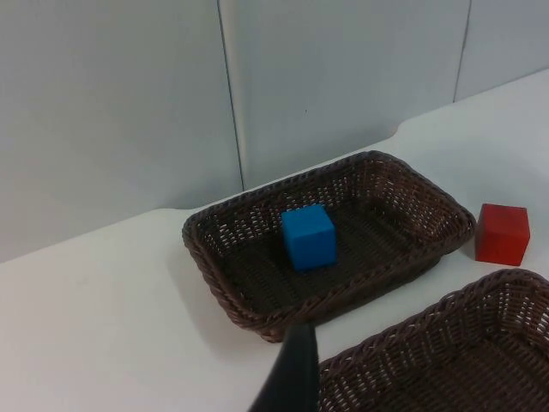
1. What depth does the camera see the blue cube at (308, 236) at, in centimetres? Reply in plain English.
It's about 56.9 cm away.
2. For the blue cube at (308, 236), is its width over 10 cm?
No.
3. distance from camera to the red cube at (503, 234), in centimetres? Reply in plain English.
Roughly 58.8 cm from the viewpoint.
